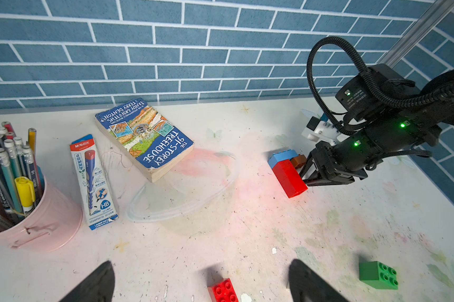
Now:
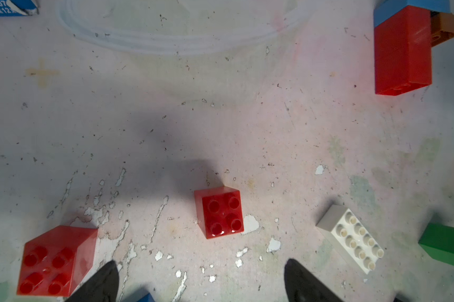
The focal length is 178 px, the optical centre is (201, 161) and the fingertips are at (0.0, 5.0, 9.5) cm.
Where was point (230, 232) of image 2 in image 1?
out of view
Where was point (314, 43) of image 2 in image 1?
[245, 185]
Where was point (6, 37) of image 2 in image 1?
[105, 233]
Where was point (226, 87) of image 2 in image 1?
[209, 221]
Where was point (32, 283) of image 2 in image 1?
out of view
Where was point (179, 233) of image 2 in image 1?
out of view
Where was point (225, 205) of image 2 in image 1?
[224, 288]
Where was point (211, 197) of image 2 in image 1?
[216, 286]
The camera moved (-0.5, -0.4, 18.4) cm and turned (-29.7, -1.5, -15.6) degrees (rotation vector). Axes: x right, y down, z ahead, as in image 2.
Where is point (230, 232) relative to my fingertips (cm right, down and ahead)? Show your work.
In image 1: out of view, so can't triangulate
Depth ≈ 13.9 cm
Right of the camera ≈ 2.3 cm
Down from the camera ≈ 5.2 cm
Offset = (right, down, depth) - fingertips = (2.3, 5.2, 13.9) - (0.0, 5.0, 9.5) = (2.3, 0.2, 4.4) cm
Between the fingers? no
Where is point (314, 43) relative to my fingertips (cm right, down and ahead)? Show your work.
In image 1: (245, 185)
Lens distortion: small, but non-square pixels can throw off triangulation
Depth ≈ 20.0 cm
Right of the camera ≈ 12.8 cm
Down from the camera ≈ -12.5 cm
Offset = (right, down, depth) - fingertips = (12.8, -12.5, 20.0) - (0.0, 5.0, 9.5) = (12.8, -17.5, 10.5) cm
Between the fingers? no
